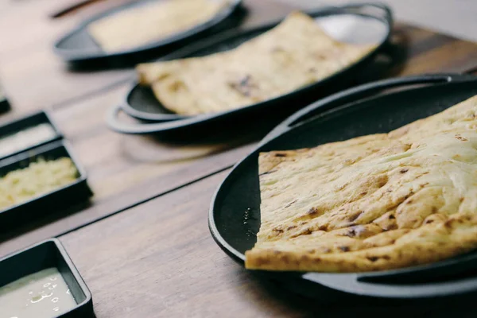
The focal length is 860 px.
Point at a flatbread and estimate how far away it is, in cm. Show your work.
Position in the image: (251, 69)
Opposite edges: (154, 93), (374, 45)
Size in the image = √((374 - 154)² + (93 - 45)²) = 225 px
Actual size ≈ 22.0 cm
Distance = focal length · actual size / size in the image = 860 · 22.0 / 225 = 84.1 cm
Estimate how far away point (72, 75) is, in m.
1.026
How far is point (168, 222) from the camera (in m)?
0.687
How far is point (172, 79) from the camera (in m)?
0.863
